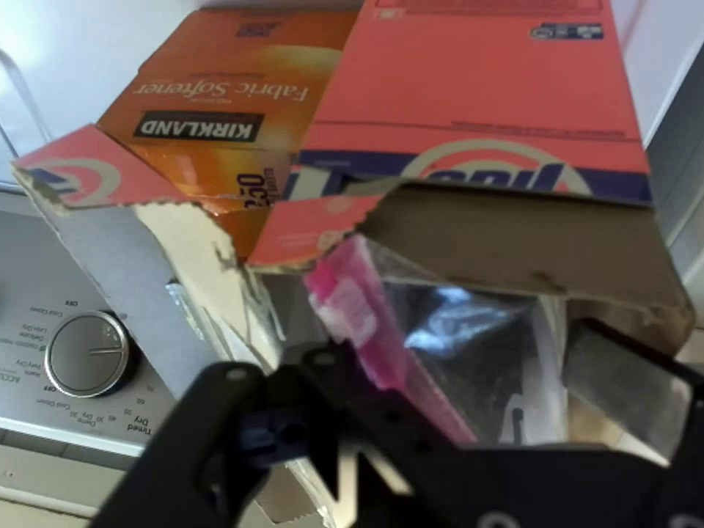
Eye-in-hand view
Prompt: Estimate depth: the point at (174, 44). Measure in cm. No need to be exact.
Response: 29

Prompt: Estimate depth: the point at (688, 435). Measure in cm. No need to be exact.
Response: 9

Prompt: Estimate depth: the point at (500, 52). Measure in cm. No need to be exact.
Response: 19

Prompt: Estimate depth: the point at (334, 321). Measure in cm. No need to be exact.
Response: 13

